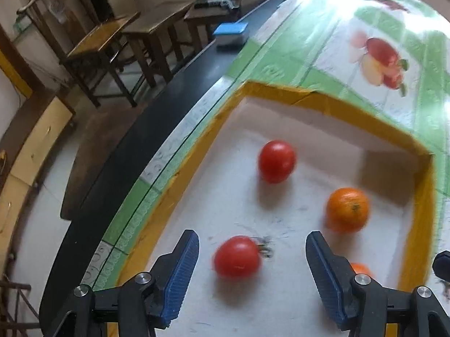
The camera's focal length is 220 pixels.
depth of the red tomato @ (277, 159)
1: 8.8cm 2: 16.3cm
2
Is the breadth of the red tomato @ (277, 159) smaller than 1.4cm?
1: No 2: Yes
1
